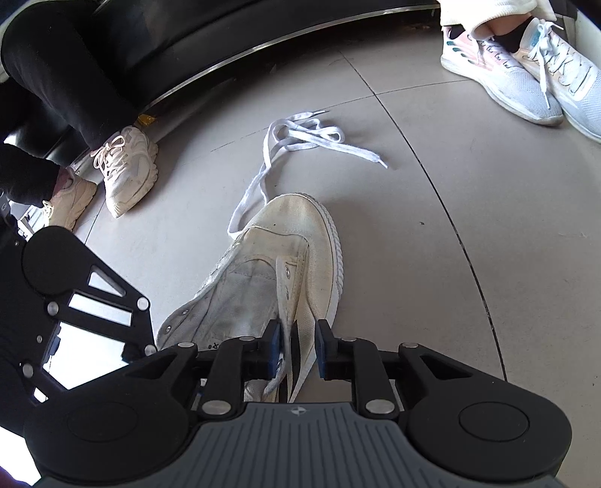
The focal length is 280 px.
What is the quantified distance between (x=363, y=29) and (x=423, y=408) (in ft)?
2.777

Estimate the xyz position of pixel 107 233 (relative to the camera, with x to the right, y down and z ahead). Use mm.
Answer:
(-356, -49, 418)

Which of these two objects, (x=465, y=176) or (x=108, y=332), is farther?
(x=465, y=176)

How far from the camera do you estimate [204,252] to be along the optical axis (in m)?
0.303

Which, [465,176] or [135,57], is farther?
[135,57]

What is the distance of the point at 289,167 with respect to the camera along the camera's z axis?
33.2 centimetres

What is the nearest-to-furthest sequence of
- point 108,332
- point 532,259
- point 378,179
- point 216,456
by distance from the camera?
point 216,456
point 108,332
point 532,259
point 378,179

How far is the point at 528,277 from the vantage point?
0.176m

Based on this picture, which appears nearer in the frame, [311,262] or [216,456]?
[216,456]

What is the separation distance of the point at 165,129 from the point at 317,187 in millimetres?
528

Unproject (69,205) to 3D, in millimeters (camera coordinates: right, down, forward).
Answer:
(-526, -124, 460)

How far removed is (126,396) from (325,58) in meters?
0.682

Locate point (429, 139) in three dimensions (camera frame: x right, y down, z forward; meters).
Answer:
(0.150, -0.144, 0.286)

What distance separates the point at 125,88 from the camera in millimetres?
404

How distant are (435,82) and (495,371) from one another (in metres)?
0.431

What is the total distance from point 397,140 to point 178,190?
1.064 ft

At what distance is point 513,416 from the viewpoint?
0.044 metres

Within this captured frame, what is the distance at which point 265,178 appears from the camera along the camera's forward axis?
332 mm

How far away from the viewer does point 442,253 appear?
214 mm

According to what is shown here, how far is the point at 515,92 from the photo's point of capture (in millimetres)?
241

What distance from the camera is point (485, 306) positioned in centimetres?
18.1

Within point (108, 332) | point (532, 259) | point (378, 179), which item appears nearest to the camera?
point (108, 332)

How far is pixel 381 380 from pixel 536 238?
23.2 centimetres
